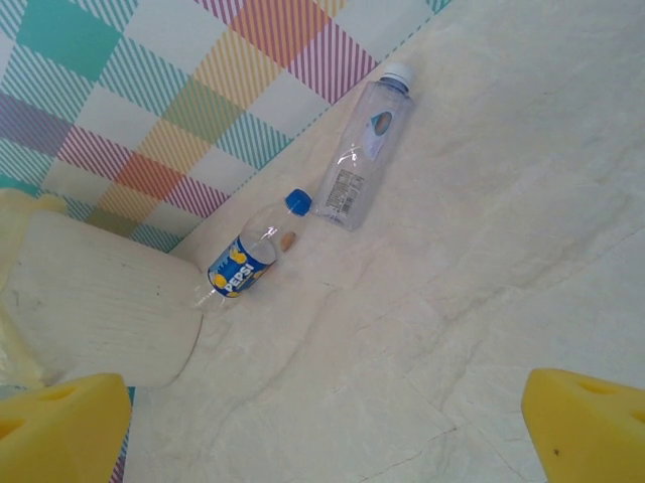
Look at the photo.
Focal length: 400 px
The way the blue cap near <298, 201> must go, vertically in the frame, to land at the white cap near <399, 72> is up.
Vertical direction in the photo, the white cap near <399, 72> to the bottle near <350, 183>: down.
The blue cap near <298, 201>, as compared with the white cap near <399, 72>, is found further to the left in the image.
